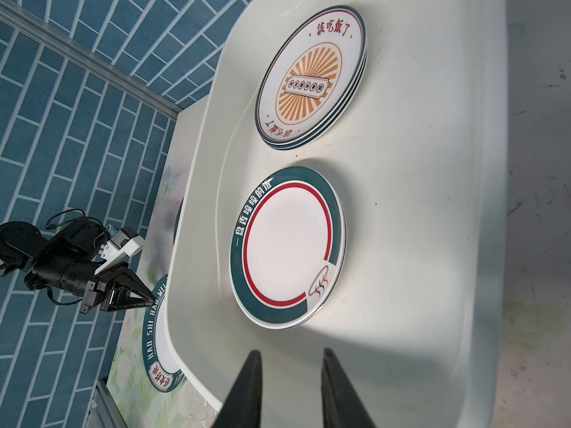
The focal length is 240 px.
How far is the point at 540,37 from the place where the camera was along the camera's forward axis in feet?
0.629

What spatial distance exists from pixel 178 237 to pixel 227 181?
107 mm

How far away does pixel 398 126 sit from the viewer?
24.8 centimetres

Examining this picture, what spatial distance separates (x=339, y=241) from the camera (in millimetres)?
230

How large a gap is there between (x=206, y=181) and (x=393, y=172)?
0.815 feet

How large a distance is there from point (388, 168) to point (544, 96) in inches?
4.51

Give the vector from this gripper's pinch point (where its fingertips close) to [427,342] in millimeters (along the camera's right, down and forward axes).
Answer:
(110, 39, 90)

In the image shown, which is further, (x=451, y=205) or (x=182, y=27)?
(x=182, y=27)

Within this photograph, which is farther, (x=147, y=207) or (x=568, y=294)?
(x=147, y=207)

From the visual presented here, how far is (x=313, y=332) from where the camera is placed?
249mm

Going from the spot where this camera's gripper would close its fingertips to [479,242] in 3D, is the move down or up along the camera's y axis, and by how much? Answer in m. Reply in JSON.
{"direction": "up", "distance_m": 0.041}

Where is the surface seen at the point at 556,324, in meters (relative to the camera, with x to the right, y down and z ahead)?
(0.169, 0.064, 0.146)

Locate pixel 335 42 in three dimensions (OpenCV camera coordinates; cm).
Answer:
(6.5, -20.5, 31.7)

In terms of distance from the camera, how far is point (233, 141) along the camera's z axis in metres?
0.386

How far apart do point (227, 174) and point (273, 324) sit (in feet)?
0.721

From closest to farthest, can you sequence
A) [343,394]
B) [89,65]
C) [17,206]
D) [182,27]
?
[343,394] < [182,27] < [17,206] < [89,65]

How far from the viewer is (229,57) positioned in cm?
38.0

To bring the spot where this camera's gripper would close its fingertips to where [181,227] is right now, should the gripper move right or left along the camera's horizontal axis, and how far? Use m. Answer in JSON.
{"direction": "left", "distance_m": 0.138}

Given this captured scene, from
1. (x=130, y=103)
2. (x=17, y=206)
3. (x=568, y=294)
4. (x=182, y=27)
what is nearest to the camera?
(x=568, y=294)

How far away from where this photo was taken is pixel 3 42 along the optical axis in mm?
519

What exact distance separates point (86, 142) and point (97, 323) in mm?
436

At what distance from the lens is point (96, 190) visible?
2.060 feet

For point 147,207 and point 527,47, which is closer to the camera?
point 527,47

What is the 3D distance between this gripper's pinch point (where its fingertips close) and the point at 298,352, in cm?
18.0

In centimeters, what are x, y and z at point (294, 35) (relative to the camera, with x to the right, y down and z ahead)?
(1.3, -24.6, 36.6)

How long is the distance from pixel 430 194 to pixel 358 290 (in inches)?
4.10

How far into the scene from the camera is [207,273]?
33.8 cm
